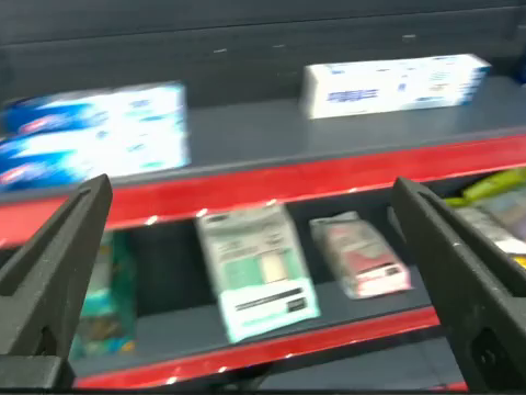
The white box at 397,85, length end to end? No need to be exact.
22 cm

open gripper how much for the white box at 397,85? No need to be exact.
6 cm

